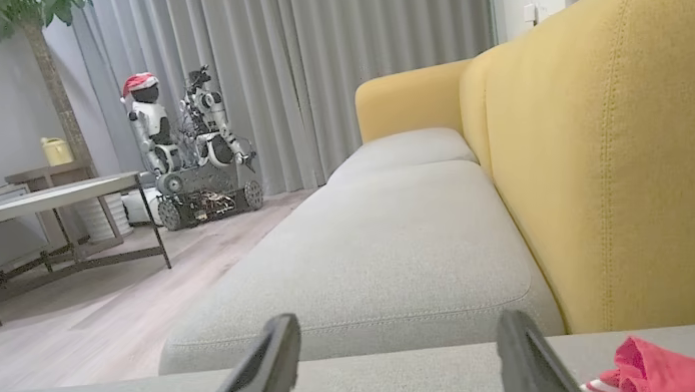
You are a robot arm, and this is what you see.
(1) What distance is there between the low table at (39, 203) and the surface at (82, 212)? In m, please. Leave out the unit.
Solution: 1.29
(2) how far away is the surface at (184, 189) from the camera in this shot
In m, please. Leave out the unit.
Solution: 3.46
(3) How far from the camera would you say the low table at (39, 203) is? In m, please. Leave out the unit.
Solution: 2.06
